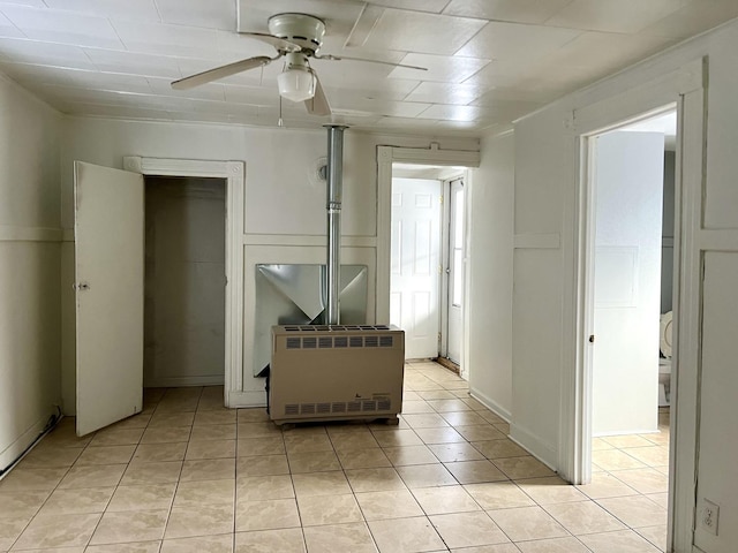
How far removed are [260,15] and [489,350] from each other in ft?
10.5

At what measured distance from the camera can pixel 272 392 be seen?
3.90 meters

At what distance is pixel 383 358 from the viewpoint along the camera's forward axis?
4062 millimetres

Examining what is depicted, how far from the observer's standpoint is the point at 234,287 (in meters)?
4.39

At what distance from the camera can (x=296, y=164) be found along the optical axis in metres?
4.46

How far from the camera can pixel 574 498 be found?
298cm

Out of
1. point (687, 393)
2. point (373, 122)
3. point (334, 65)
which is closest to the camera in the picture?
point (687, 393)

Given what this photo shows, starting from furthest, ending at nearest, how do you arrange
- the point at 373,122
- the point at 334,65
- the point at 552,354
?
the point at 373,122 > the point at 552,354 > the point at 334,65

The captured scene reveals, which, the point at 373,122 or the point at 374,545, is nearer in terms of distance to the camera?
the point at 374,545

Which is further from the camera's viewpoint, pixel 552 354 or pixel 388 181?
pixel 388 181

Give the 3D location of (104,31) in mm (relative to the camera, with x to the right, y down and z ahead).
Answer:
(-1126, -1042, 2408)

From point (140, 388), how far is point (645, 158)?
400 cm

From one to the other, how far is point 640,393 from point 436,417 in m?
1.45

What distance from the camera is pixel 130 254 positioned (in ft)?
13.5

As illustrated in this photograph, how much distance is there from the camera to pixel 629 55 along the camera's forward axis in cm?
253

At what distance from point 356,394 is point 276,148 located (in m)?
1.99

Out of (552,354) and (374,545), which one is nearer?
(374,545)

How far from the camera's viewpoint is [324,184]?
14.8ft

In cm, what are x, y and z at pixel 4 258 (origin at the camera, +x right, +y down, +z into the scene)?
(-202, -10, 314)

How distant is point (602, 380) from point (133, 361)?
11.0ft

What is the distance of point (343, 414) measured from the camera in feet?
13.2

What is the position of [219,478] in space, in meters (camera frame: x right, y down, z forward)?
(-0.83, 1.12, 3.13)

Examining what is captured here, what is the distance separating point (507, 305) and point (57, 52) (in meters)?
3.22
